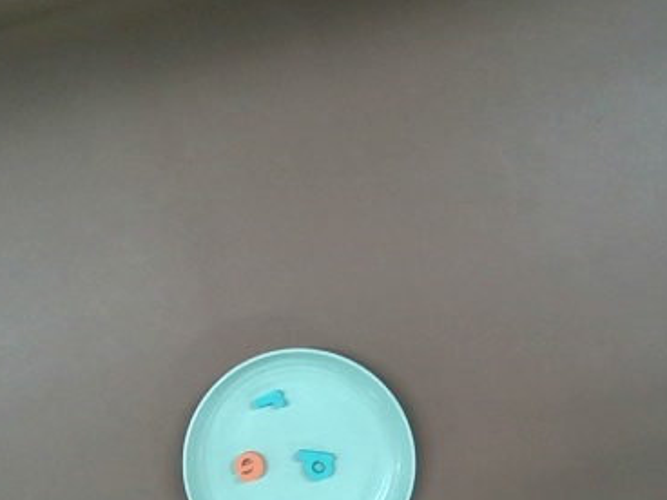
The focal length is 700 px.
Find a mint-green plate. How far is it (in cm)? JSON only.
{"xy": [330, 433], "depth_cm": 62.1}
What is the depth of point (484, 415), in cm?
62.8
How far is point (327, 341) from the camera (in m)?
0.623
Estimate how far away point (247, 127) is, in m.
0.615
